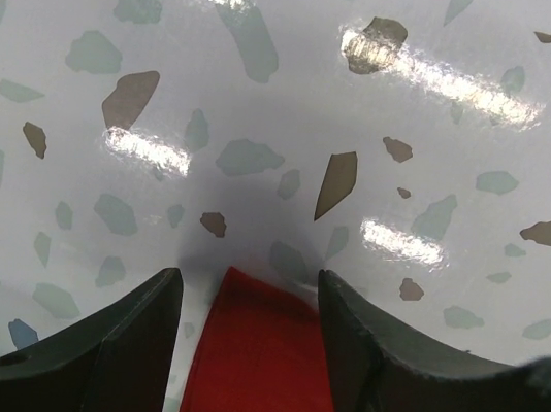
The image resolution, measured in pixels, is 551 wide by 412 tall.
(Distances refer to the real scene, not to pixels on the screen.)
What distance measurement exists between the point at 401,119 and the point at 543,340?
0.109 meters

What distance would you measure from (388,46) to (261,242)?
77 mm

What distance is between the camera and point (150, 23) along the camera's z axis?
121 mm

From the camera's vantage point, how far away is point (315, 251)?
0.487ft

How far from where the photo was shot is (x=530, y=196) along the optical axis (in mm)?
137

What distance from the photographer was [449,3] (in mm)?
116

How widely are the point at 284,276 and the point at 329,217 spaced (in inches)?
1.16

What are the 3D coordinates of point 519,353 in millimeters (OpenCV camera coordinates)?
(99, 60, 162)

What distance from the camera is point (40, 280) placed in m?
0.158

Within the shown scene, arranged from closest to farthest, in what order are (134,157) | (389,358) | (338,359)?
(389,358) → (338,359) → (134,157)

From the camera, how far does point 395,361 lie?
0.068m

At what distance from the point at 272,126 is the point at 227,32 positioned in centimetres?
3.1

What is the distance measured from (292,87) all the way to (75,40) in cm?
6.9

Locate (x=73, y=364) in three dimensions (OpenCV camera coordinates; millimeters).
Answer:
(-34, 27, 67)

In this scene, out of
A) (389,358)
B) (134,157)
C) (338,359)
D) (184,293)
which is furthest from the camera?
(184,293)

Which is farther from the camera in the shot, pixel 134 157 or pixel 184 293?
pixel 184 293

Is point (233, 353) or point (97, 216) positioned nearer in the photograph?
point (97, 216)

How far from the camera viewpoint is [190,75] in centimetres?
12.6

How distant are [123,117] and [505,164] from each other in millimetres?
127

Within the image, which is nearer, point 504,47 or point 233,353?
point 504,47

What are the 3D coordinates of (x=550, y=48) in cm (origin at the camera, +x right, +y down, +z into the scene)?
(8.1, -4.7, 11.9)

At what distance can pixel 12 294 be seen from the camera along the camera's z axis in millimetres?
161

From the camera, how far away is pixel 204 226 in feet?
0.479
